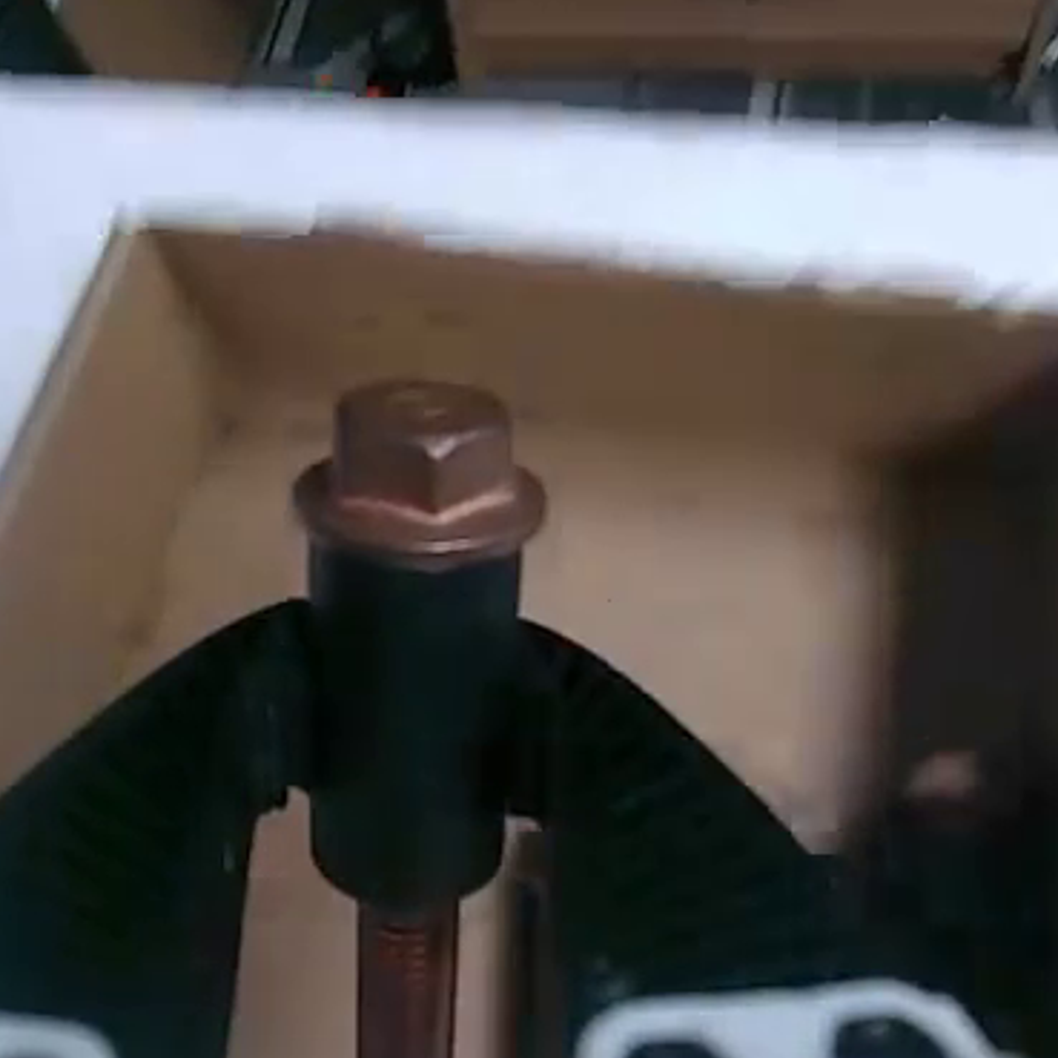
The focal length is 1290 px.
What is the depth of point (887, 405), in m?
0.201
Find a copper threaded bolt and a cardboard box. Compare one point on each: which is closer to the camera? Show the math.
Copper threaded bolt: pixel (408, 950), depth: about 13.7 cm
Cardboard box: pixel (867, 523), depth: about 22.0 cm
Comparison: 13.7 < 22.0
Closer: copper threaded bolt
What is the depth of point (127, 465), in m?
0.208
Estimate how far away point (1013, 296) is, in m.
0.182
